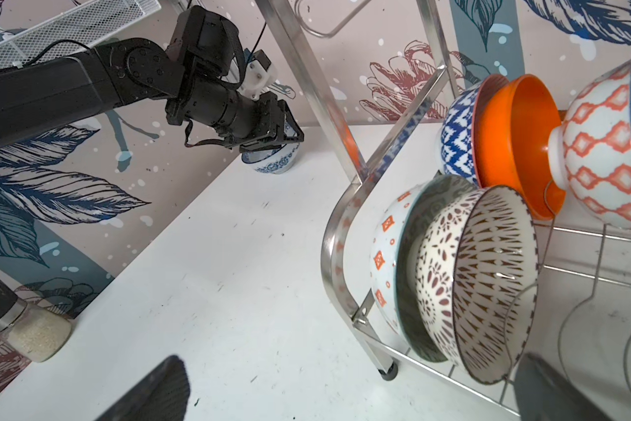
Question: Suppose someone pokes the white dark-dotted round bowl seen at x=477, y=260 so it slides right in the picture; does it go away from the centre or toward the centre of the frame?
[A] toward the centre
[B] away from the centre
Answer: [B] away from the centre

Question: Suppose another picture is butted against this photo's left edge. Is the orange bowl seen at x=503, y=146 nearer that shared border than the opposite edge?
[A] no
[B] yes
Answer: [A] no

